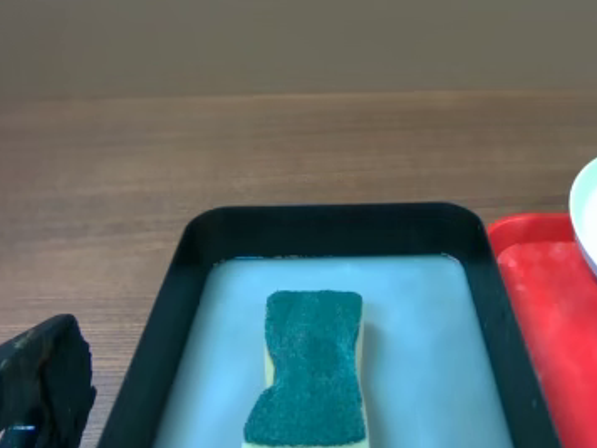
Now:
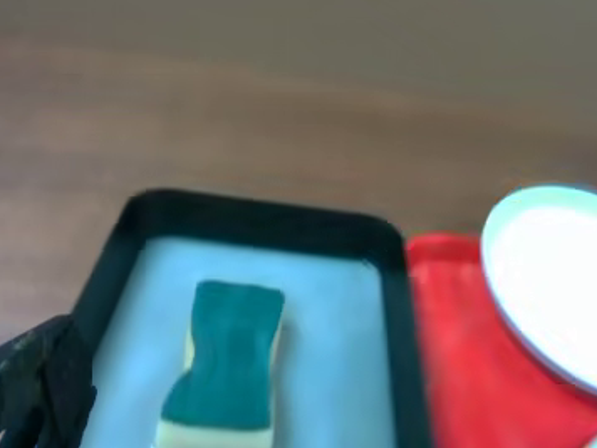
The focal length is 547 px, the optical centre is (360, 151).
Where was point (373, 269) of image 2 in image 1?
[454, 261]
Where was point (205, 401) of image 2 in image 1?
[289, 419]
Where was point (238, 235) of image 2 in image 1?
[304, 246]
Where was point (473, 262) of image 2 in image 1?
[565, 239]
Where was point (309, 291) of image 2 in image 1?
[388, 291]
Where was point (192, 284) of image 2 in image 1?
[262, 300]
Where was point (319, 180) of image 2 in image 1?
[381, 181]
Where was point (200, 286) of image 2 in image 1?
[270, 299]
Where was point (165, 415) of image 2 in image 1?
[248, 438]
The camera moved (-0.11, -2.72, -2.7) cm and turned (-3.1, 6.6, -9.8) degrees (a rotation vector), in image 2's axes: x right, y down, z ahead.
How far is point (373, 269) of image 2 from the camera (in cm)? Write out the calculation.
Same point in image 1: (454, 261)
Lens distortion: small
Without the rotation = (454, 261) rotated by (3.1, -6.6, 9.8) degrees = (373, 238)
Disparity in y = 238 - 269 = -31 px
Pixels from centre = 238 - 151 = 87 px
Depth = (focal length * move down - pixels from centre * move ahead) / disparity = (547 * (-2.72) - 87 * (-2.7)) / (-31) = (-1487.84 - (-234.9)) / (-31) = -1252.94 / (-31) = 40.4 cm
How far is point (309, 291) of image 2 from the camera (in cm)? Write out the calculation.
Same point in image 1: (388, 291)
Lens distortion: small
Without the rotation = (388, 291) rotated by (3.1, -6.6, 9.8) degrees = (304, 258)
Disparity in y = 258 - 291 = -33 px
Pixels from centre = 258 - 151 = 107 px
Depth = (focal length * move down - pixels from centre * move ahead) / disparity = (547 * (-2.72) - 107 * (-2.7)) / (-33) = (-1487.84 - (-288.9)) / (-33) = -1198.94 / (-33) = 36.3 cm
